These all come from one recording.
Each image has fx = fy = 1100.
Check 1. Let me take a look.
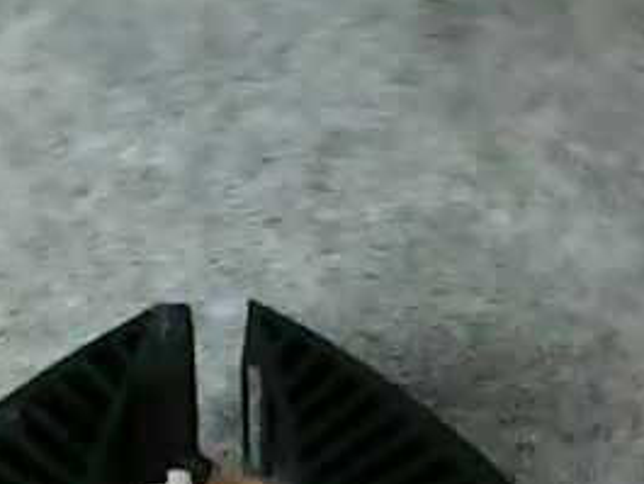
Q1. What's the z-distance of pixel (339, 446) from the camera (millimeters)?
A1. The camera is 107 millimetres from pixel (339, 446).

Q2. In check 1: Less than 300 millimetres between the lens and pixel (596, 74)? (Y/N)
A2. Y

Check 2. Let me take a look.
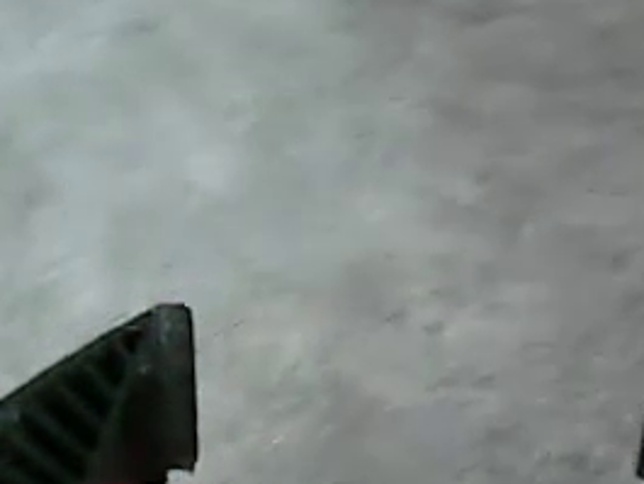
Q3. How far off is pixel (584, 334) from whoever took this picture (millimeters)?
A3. Pixel (584, 334) sits about 228 millimetres away.

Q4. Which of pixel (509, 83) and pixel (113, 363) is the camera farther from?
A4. Pixel (509, 83) lies farther out.

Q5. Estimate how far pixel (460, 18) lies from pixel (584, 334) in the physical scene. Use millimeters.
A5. They're about 68 millimetres apart.

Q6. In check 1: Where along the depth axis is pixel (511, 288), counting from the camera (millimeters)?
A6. Close to 208 millimetres.

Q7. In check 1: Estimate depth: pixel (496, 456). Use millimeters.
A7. Maybe 230 millimetres.

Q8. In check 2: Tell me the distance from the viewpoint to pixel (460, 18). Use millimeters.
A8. 208 millimetres.

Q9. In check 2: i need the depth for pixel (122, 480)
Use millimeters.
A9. 114 millimetres.

